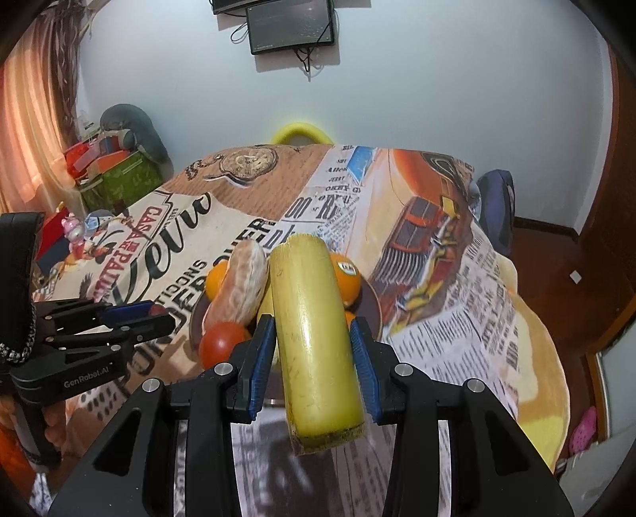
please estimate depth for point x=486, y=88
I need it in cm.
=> 74.4 centimeters
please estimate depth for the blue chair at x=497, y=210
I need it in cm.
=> 94.9 centimeters
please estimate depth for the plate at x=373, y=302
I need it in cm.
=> 24.5 centimeters
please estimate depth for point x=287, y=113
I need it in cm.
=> 108.5 centimeters
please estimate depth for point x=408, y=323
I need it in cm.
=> 23.0 centimeters
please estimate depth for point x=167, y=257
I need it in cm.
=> 33.6 centimeters
